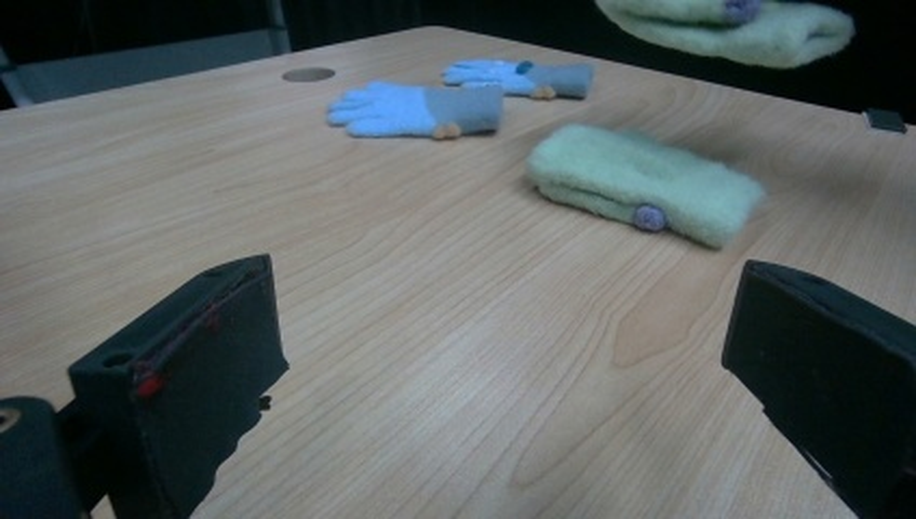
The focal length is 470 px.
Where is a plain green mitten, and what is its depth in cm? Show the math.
Pixel: (605, 171)
Edge pixels: (535, 148), (748, 215)
Size in pixels = sqrt((748 - 535)^2 + (215 - 148)^2) = 223 px
Physical size ≈ 10.9 cm
Distance = focal length * physical size / size in pixels = 470 * 10.9 / 223 = 23.0 cm
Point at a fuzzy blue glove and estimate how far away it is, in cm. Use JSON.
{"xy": [383, 111], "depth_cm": 34.3}
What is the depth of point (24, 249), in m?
0.218
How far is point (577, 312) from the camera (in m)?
0.188
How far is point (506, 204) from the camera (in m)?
0.255
